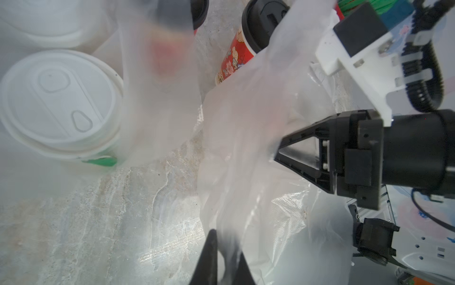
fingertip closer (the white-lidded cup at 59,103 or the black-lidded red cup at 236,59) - The white-lidded cup.
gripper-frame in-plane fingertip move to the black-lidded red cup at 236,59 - 2.1 cm right, 8.7 cm up.
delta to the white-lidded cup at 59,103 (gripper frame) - 12.8 cm left, 5.9 cm up, 6.2 cm forward.
